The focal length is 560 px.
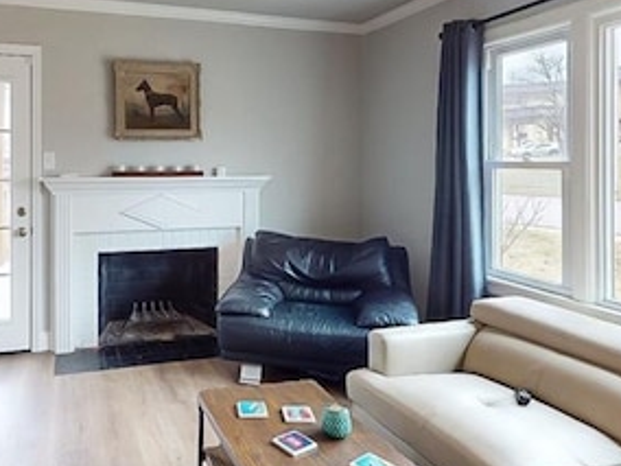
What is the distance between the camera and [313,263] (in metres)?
3.95

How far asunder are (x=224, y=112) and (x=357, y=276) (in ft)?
5.27

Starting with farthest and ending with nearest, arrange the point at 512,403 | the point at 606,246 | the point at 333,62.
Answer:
1. the point at 333,62
2. the point at 606,246
3. the point at 512,403

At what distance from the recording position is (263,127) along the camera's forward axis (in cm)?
443

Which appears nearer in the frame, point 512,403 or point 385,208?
point 512,403

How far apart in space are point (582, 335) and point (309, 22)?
10.2ft

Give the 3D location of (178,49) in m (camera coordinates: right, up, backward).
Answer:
(-1.01, 1.37, -4.02)

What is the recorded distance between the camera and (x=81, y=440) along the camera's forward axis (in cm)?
251

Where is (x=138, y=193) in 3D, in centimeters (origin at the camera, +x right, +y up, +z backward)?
(-126, 29, -388)

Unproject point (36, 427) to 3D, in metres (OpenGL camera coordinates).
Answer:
(-1.37, -0.97, -2.60)

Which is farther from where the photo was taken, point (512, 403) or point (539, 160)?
point (539, 160)

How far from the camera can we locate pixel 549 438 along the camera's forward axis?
2049 mm

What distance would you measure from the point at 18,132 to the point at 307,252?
217cm

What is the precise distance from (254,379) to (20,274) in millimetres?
1777

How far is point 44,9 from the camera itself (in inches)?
140

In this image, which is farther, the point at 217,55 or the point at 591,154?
the point at 217,55

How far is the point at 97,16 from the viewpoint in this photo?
3724mm

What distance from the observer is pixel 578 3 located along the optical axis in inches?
120

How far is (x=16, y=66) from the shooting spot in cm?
349

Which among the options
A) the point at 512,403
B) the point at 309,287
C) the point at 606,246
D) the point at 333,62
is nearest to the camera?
the point at 512,403

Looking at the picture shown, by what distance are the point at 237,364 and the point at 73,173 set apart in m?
1.75

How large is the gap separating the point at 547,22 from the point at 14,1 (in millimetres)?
3249

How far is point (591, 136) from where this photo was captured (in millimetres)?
3063
